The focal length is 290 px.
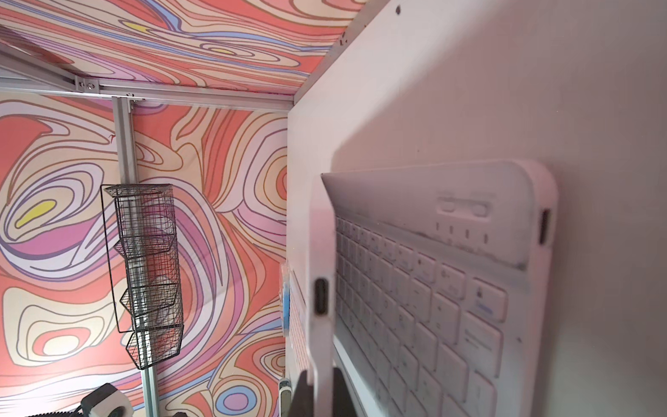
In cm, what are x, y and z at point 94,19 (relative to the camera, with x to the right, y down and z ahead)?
(-29.4, -21.6, 34.6)

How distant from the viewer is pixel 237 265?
768 mm

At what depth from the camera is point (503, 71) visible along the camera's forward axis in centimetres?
10.3

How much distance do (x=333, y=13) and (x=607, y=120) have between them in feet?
0.931

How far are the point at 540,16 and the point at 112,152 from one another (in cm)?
80.2

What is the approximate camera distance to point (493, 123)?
0.106 m

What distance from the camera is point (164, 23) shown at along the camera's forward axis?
348 millimetres

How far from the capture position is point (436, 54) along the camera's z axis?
0.461 ft

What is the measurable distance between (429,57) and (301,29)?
242 millimetres

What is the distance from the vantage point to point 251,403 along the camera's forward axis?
838 mm

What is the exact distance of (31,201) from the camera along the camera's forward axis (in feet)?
2.006

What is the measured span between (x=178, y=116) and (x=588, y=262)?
0.773 m

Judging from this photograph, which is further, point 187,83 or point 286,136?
point 286,136

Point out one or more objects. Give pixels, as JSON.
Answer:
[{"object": "white keyboard", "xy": [432, 322]}]

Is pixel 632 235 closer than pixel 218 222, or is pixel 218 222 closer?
pixel 632 235

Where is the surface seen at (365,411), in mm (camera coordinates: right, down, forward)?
(15, 93, 136)

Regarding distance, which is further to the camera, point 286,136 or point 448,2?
point 286,136

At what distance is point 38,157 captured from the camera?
0.605 m
